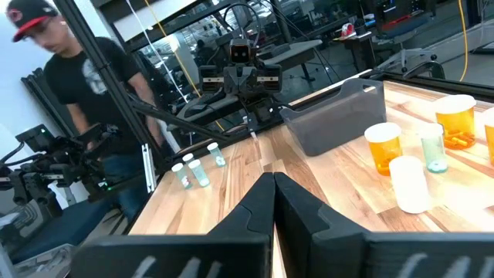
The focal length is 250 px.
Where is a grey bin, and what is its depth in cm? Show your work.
Location: (325, 126)
Edge pixels: (293, 135), (383, 95)
Span in the image = √((383 − 293)² + (135 − 95)²) = 98 px
True span ≈ 18.4 cm
Depth = focal length × true span ÷ span in the image = 250 × 18.4 ÷ 98 = 46.9 cm
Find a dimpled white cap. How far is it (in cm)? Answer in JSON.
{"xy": [213, 145], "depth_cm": 68.5}
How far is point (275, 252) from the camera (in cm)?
31.7
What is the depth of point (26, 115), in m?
2.354
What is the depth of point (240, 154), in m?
0.662
